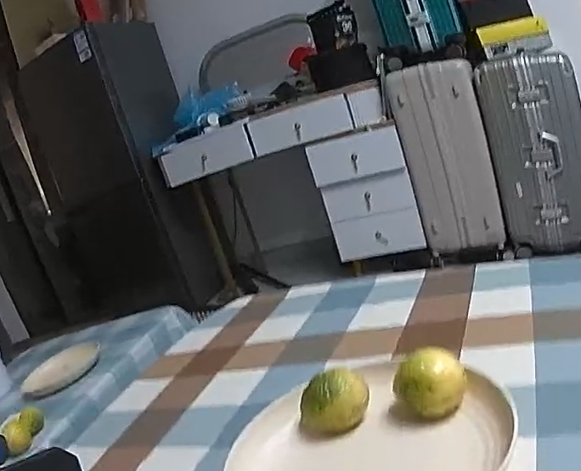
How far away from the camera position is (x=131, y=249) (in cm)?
291.1

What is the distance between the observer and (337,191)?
238.8 centimetres

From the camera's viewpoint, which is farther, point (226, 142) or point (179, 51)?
point (179, 51)

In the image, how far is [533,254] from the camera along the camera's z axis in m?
2.118

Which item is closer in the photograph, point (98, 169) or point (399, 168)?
point (399, 168)

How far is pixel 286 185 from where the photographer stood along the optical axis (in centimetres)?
314.2

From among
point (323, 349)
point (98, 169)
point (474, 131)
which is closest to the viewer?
point (323, 349)

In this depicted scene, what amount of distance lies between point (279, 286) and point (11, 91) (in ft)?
7.057

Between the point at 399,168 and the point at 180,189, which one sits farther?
the point at 180,189

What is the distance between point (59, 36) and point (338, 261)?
2116 mm

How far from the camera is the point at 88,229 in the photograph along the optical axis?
299.8cm

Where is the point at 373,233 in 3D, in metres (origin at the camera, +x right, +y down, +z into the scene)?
(0.377, -0.013, 2.394)

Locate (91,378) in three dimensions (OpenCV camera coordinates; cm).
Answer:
(-43.8, 28.6, 104.7)

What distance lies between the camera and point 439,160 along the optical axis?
216.7 cm

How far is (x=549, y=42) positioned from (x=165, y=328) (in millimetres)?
1994

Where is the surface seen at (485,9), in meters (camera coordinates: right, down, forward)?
(0.820, -1.082, 2.099)

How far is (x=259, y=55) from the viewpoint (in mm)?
2954

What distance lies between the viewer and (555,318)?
0.488 meters

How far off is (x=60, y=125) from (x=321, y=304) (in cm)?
264.9

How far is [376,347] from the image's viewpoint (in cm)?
54.3

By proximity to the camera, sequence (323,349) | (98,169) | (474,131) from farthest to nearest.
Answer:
(98,169)
(474,131)
(323,349)

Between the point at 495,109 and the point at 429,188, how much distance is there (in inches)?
18.09

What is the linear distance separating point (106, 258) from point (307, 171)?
4.208 ft
